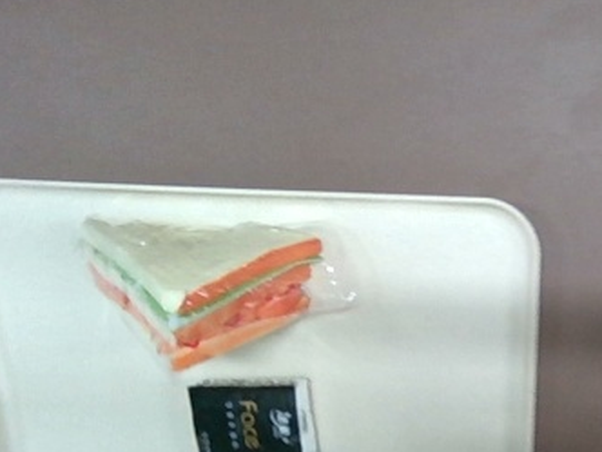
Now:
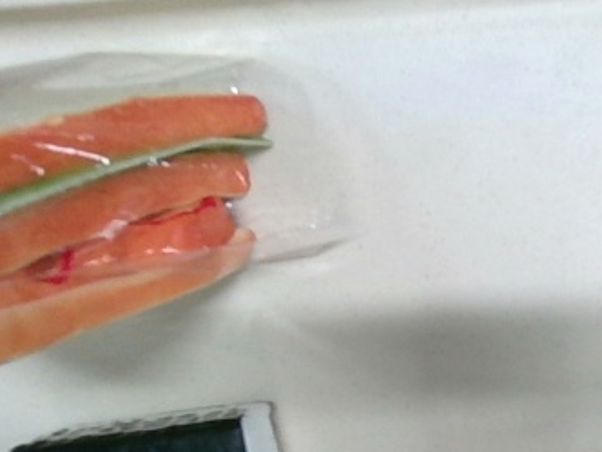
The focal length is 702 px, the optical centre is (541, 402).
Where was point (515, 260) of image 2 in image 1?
[432, 326]
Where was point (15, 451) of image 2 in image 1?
[190, 389]
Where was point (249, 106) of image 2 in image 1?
[315, 244]
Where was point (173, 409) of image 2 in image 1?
[260, 376]
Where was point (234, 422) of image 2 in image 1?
[291, 387]
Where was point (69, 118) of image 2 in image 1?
[248, 264]
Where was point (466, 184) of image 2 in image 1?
[412, 288]
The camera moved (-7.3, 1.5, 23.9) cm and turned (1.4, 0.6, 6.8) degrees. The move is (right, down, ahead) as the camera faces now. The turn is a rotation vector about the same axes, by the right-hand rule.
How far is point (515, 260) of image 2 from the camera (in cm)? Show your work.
Match in image 1: (432, 326)
Lens distortion: small
Corrected for the turn = (432, 326) rotated by (-1.4, -0.6, -6.8) degrees = (417, 357)
Parallax in x = 417 − 515 = -98 px
Pixels from centre = 417 − 541 = -124 px
Depth = (focal length × move right − pixels from centre × move ahead) ÷ parallax = (702 × (-7.3) − (-124) × 23.9) ÷ (-98) = (-5124.6 − (-2963.6)) ÷ (-98) = -2161 ÷ (-98) = 22.1 cm
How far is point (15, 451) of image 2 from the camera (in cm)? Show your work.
Match in image 1: (190, 389)
Lens distortion: too large to triangulate
Depth ≈ 20.7 cm
